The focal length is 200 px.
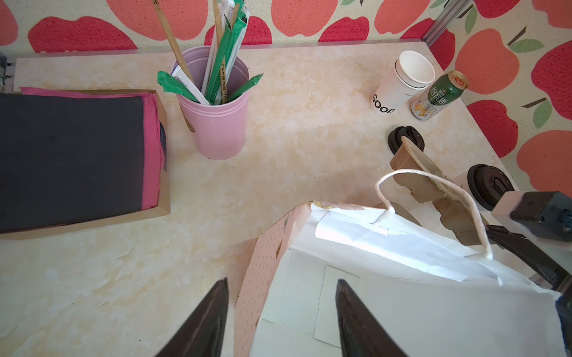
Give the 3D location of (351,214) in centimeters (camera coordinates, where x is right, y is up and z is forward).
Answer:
(5.3, -2.8, 15.0)

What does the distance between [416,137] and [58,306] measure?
0.739 metres

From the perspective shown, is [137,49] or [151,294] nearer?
[151,294]

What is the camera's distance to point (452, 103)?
629 mm

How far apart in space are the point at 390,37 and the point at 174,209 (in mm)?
841

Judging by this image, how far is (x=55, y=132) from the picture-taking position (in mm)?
316

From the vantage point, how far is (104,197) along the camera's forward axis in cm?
30.3

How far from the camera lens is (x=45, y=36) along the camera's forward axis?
1.321 feet

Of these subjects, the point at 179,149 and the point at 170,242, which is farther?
the point at 179,149

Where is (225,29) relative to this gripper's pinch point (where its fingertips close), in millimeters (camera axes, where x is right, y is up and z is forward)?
(-63, 207, 137)

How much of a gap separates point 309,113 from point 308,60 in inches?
6.60

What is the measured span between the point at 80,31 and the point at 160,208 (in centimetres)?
40.9

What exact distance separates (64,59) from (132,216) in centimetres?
36.6

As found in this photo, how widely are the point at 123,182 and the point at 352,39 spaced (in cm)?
73.0

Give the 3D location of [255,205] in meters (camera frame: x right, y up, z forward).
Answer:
(-0.051, -0.057, 0.391)

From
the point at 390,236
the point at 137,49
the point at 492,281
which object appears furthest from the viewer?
the point at 137,49

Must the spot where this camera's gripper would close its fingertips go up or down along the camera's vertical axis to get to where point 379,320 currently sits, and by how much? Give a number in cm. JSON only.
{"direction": "down", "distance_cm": 14.2}

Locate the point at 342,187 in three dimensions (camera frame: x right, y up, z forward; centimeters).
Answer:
(13.5, -2.7, 44.5)

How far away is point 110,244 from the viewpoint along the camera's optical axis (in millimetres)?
320

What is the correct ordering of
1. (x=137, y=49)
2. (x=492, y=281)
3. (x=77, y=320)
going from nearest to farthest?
1. (x=492, y=281)
2. (x=77, y=320)
3. (x=137, y=49)

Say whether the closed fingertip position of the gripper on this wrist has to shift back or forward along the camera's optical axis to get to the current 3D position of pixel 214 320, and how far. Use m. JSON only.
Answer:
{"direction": "back", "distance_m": 0.019}

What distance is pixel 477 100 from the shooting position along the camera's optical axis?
0.662 m

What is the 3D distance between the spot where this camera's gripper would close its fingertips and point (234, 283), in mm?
284

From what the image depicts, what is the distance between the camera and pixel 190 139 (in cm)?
40.8

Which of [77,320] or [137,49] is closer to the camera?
[77,320]

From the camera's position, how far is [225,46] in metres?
0.259

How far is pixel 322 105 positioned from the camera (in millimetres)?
513
